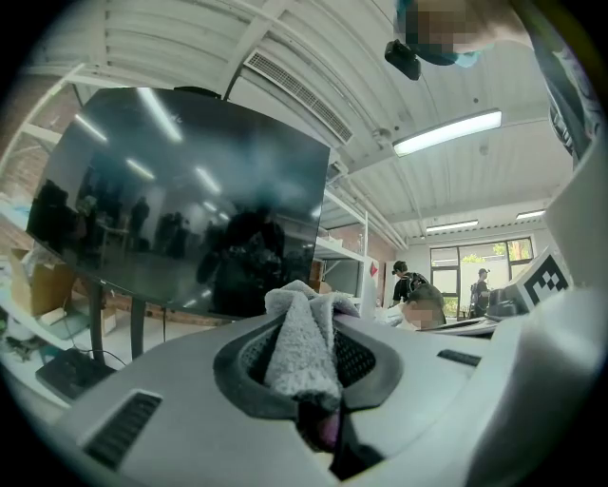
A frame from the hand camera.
[request] What's the depth of the point at 371,155 in this frame?
A) 3.89 metres
B) 0.87 metres
C) 1.84 metres
D) 0.41 metres
[reply] C)
[request] What's the depth to the point at 250,286?
A) 0.08 metres
B) 0.24 metres
C) 0.41 metres
D) 0.14 metres
[reply] C)
[request] Does the point at 249,182 appear deeper in the image than the point at 357,290?
A) Yes
B) No
[reply] B)
[request] I need to know: is the point at 343,264 nearer the camera than the point at 286,277 is?
A) Yes
B) No
[reply] B)
[request] What's the camera depth reading for the point at 310,109?
A) 1.11 metres
B) 1.72 metres
C) 4.12 metres
D) 2.66 metres
[reply] A)
